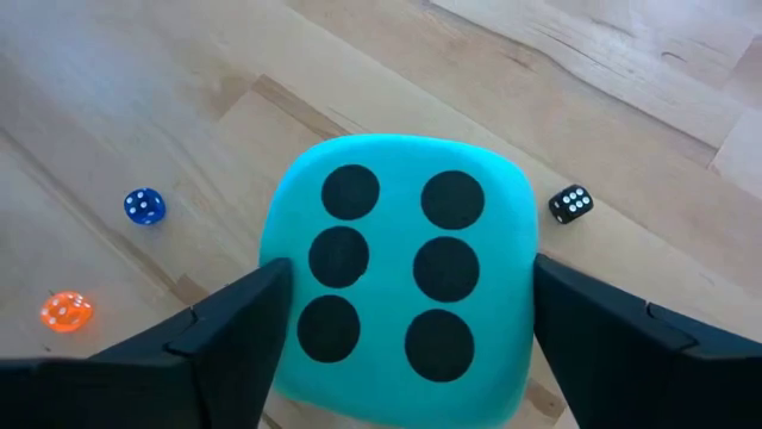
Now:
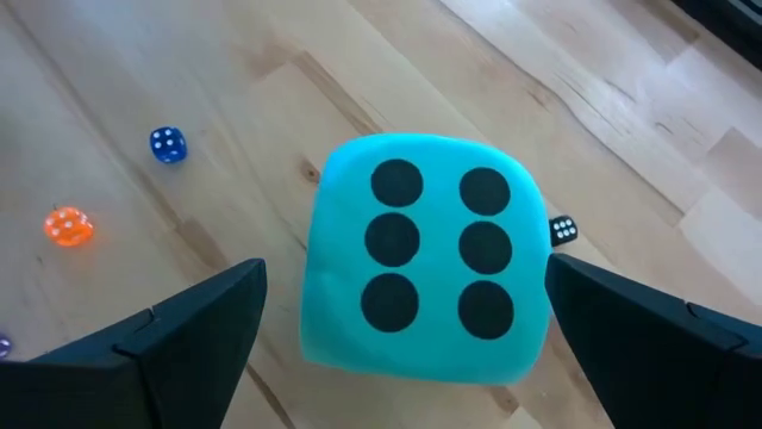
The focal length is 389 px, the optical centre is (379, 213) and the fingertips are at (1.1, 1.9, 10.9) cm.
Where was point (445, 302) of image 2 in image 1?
[391, 332]
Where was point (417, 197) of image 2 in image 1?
[371, 207]
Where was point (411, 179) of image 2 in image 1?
[366, 187]
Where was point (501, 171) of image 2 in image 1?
[474, 173]
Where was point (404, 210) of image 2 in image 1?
[354, 223]
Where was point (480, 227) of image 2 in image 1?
[442, 243]
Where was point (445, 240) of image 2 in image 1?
[399, 257]
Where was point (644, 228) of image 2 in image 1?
[672, 176]
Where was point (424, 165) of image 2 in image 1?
[382, 170]
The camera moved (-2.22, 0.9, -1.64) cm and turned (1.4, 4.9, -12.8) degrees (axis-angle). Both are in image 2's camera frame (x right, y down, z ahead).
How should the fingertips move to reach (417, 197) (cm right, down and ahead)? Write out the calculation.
Same point in image 1: (371, 207)
Lens distortion: small
With the camera's turn undone = (371, 207) rotated by (-1.4, -4.9, 12.8) degrees = (338, 211)
Parallax in x = 338 − 417 = -79 px
Pixels from centre = 338 − 379 = -41 px
Depth = (focal length × move right − pixels from centre × move ahead) ÷ parallax = (389 × (-2.22) − (-41) × (-1.64)) ÷ (-79) = (-863.58 − 67.24) ÷ (-79) = -930.82 ÷ (-79) = 11.8 cm
Right of the camera = (x − centre x) × depth ÷ focal length = (417 − 379) × 11.8 ÷ 389 = 1.2 cm
Down from the camera = (y − centre y) × depth ÷ focal length = (197 − 213) × 11.8 ÷ 389 = -0.5 cm
From the fingertips = (right, down, depth) − fingertips = (1.2, -0.5, 11.8) − (1.1, 1.9, 10.9) = (0.1, -2.4, 0.9) cm
Would the fingertips close on that exact spot? no
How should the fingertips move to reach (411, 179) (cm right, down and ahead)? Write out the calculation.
Same point in image 1: (366, 187)
Lens distortion: small
With the camera's turn undone = (366, 187) rotated by (-1.4, -4.9, 12.8) degrees = (338, 190)
Parallax in x = 338 − 411 = -73 px
Pixels from centre = 338 − 379 = -41 px
Depth = (focal length × move right − pixels from centre × move ahead) ÷ parallax = (389 × (-2.22) − (-41) × (-1.64)) ÷ (-73) = (-863.58 − 67.24) ÷ (-73) = -930.82 ÷ (-73) = 12.8 cm
Right of the camera = (x − centre x) × depth ÷ focal length = (411 − 379) × 12.8 ÷ 389 = 1.1 cm
Down from the camera = (y − centre y) × depth ÷ focal length = (179 − 213) × 12.8 ÷ 389 = -1.1 cm
From the fingertips = (right, down, depth) − fingertips = (1.1, -1.1, 12.8) − (1.1, 1.9, 10.9) = (0.0, -3.0, 1.9) cm
Would the fingertips close on that exact spot? no
